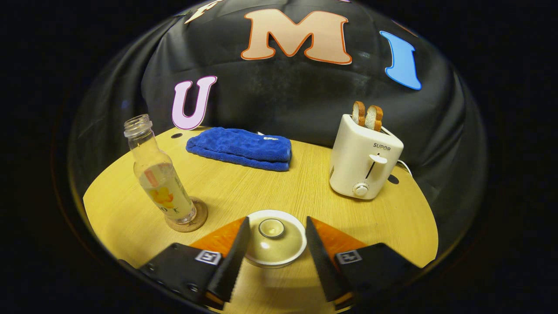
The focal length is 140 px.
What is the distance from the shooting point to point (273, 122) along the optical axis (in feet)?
1.816

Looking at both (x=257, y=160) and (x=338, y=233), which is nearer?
(x=338, y=233)

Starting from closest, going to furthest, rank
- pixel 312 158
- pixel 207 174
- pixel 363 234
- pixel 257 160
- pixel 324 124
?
pixel 363 234
pixel 207 174
pixel 257 160
pixel 312 158
pixel 324 124

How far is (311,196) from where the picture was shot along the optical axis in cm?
29.0

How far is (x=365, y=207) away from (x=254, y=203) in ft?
0.805

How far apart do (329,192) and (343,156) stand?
0.103 meters

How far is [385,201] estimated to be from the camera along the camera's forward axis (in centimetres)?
27.0

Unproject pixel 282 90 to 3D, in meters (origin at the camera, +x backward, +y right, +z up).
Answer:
(-0.461, 0.012, 0.296)

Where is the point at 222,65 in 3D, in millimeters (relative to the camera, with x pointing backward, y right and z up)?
(-435, -246, 474)

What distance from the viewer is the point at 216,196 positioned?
0.265 metres

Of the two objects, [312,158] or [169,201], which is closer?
[169,201]

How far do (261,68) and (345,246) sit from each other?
589mm

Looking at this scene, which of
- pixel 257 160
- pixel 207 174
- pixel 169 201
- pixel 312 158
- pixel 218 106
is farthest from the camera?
pixel 218 106

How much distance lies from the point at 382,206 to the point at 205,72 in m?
0.889

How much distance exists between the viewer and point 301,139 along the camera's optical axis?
558 mm

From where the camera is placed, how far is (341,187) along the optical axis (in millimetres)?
280

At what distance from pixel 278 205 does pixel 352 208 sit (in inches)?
6.33

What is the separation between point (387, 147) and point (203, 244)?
11.79 inches

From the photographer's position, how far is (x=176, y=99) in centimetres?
52.3

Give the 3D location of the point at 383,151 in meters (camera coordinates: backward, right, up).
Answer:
(-0.204, 0.190, 0.019)

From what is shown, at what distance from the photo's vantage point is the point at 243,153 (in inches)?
14.85

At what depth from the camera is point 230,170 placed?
0.350m

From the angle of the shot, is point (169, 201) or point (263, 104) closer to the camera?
point (169, 201)
